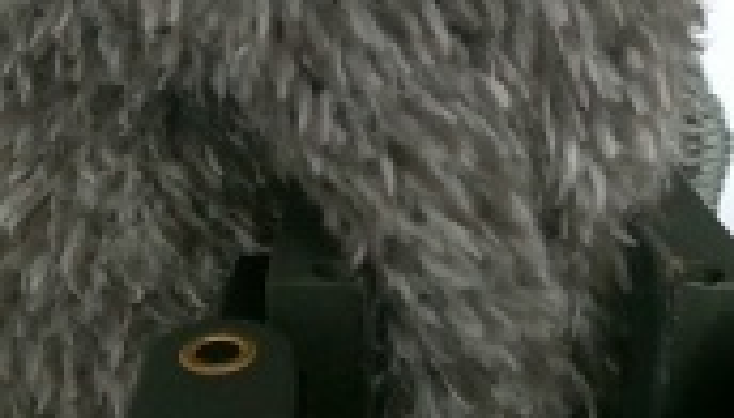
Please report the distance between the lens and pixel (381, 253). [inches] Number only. 3.3
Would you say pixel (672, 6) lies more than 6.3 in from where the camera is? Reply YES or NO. NO
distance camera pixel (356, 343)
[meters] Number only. 0.081
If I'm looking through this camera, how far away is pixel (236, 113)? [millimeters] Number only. 90
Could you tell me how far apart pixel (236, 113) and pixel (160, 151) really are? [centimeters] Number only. 1.1
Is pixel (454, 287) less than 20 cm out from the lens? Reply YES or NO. YES
